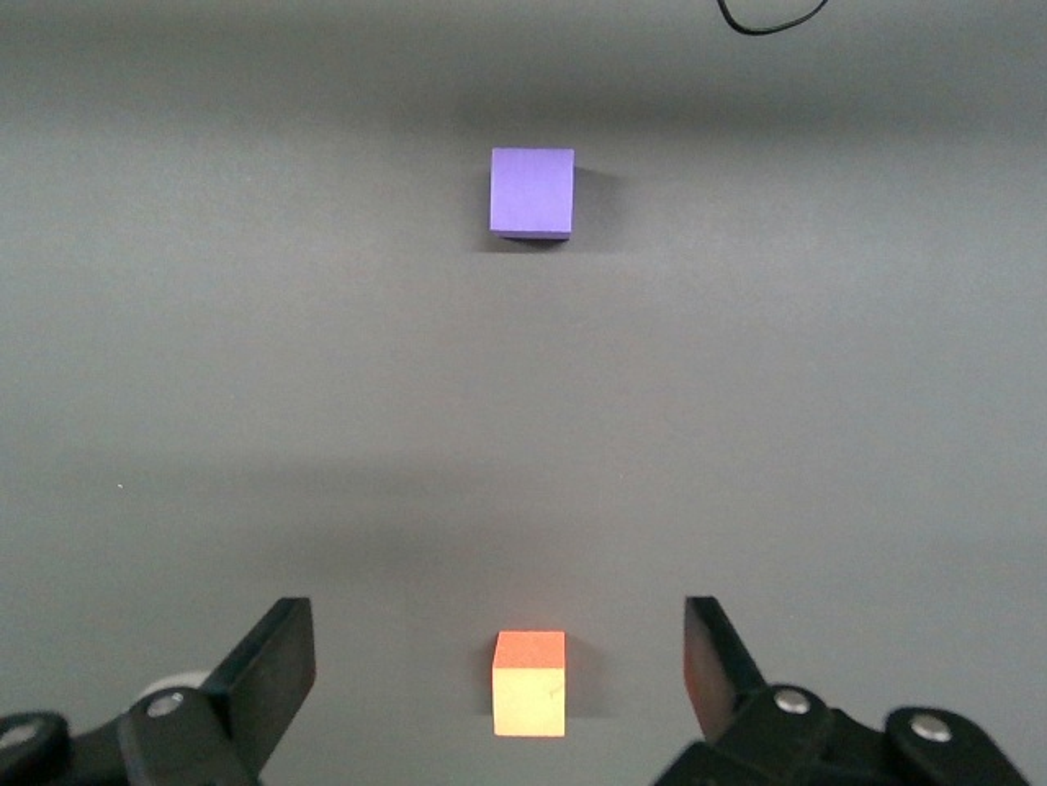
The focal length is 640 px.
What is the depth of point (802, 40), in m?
0.496
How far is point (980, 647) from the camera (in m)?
0.557
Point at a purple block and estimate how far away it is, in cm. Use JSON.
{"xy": [532, 179], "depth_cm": 46.7}
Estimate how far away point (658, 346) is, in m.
0.537
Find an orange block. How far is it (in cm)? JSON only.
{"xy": [529, 675], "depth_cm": 53.1}
